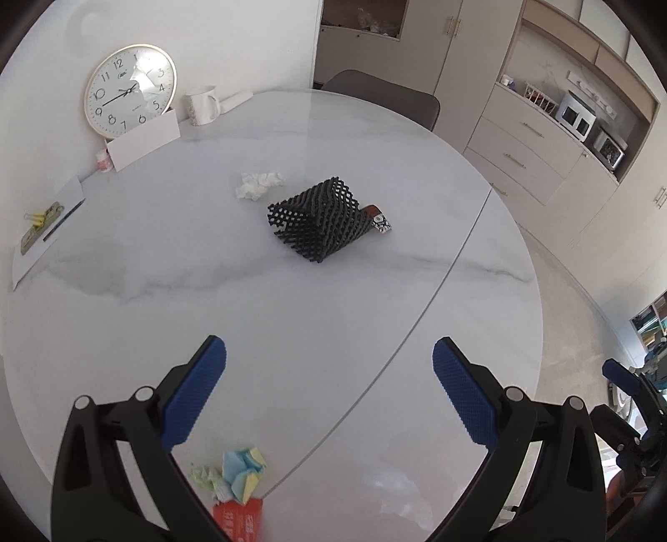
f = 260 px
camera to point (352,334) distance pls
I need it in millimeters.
305 millimeters
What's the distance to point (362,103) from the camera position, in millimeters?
739 millimeters
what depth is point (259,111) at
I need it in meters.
0.619 meters
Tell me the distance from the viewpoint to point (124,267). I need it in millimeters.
307 millimeters
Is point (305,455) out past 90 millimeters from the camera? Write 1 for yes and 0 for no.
1
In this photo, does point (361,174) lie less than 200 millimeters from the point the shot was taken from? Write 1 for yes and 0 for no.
0
